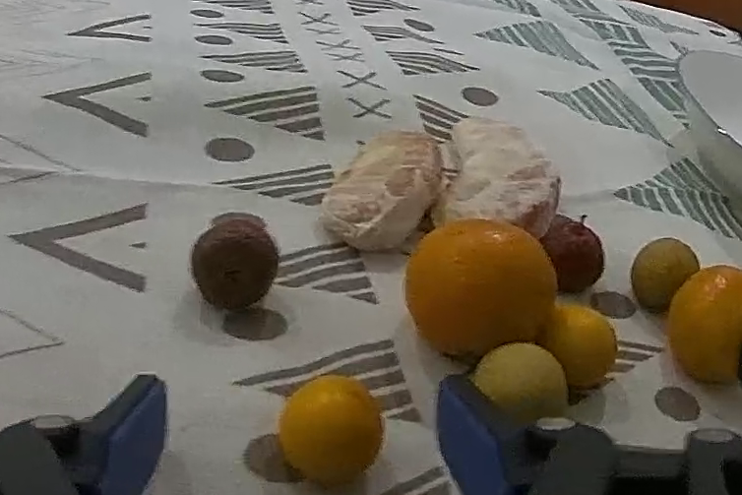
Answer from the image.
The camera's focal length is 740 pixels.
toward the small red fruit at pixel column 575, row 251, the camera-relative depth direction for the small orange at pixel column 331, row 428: farther
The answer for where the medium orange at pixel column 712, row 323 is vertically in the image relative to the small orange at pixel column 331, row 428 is up.
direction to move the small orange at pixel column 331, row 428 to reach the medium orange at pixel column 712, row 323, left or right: right
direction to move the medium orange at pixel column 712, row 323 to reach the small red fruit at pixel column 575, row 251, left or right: left
